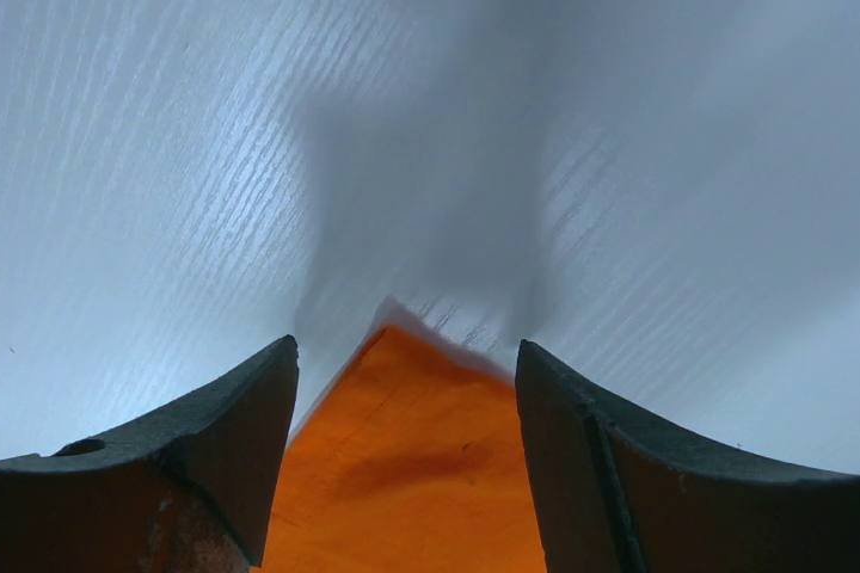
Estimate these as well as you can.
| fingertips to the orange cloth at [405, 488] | 62 mm |
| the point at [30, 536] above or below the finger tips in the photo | below |
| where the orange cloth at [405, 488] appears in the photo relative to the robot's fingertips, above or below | below |
